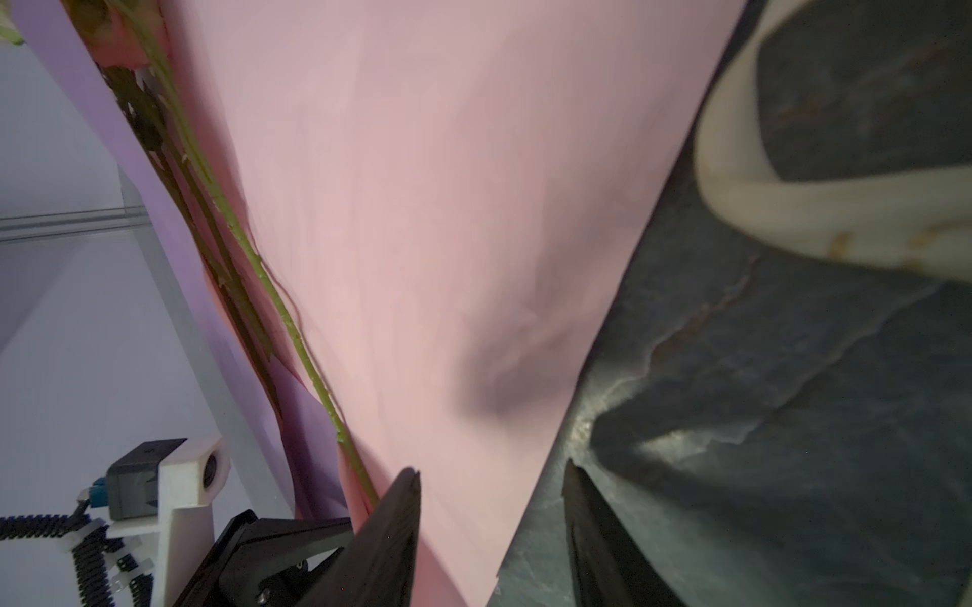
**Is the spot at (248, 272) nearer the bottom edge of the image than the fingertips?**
no

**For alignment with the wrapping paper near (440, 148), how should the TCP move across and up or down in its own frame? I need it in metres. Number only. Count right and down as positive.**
(-0.013, -0.078)

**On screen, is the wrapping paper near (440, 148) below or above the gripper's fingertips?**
above

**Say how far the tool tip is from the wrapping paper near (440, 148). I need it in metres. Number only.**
0.089

